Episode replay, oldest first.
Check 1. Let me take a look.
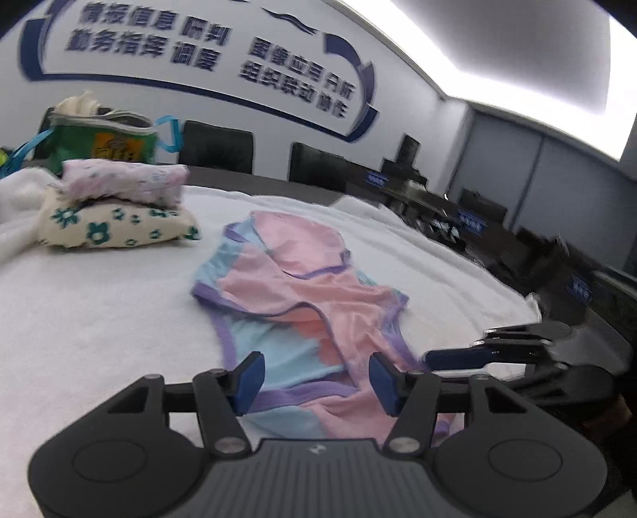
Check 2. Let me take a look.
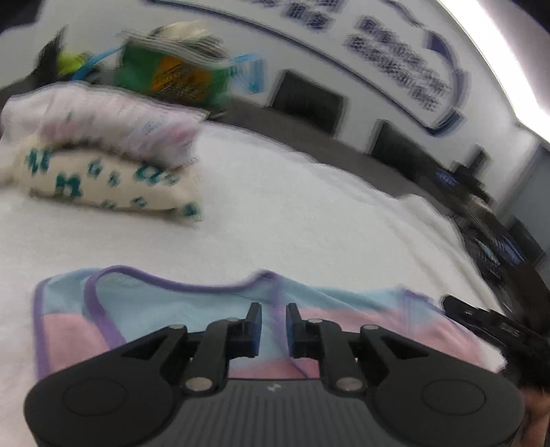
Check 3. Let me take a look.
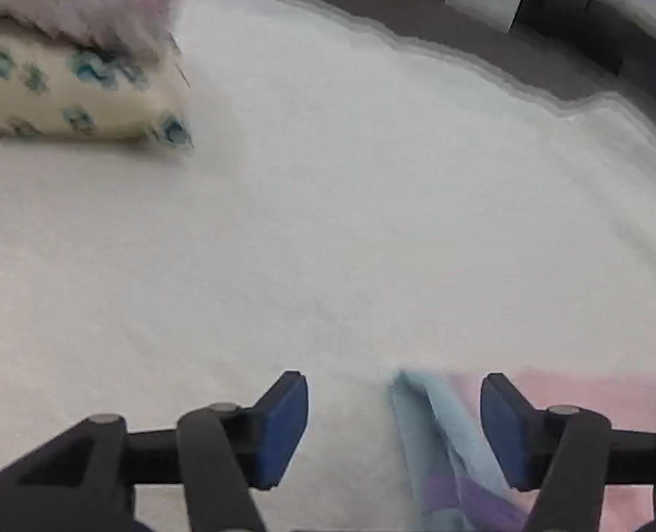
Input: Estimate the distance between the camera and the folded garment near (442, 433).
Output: 20.3 centimetres, roughly.
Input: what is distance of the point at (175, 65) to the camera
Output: Roughly 26.7 centimetres from the viewpoint.
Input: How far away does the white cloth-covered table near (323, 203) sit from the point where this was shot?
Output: 30.3 centimetres or so.
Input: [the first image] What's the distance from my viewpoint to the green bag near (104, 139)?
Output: Approximately 45.7 centimetres.
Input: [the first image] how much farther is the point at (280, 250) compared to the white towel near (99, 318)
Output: The point at (280, 250) is 24.8 centimetres farther back.
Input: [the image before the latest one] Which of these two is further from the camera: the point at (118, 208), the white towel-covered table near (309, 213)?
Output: The farther one is the white towel-covered table near (309, 213).
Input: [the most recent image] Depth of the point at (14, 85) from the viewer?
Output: It's roughly 22.4 centimetres from the lens.
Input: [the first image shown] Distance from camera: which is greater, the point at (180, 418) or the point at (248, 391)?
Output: The point at (180, 418) is the farther one.
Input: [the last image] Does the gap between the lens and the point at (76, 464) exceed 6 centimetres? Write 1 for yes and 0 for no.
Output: 1
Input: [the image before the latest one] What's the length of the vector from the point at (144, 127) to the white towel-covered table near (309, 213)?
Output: Roughly 25.2 centimetres in a straight line.
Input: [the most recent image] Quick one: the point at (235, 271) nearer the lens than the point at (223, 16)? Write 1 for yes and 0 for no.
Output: 1
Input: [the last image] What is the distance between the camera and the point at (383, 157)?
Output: The depth is 36.7 centimetres.
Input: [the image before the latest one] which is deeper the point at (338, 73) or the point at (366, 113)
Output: Farther: the point at (366, 113)
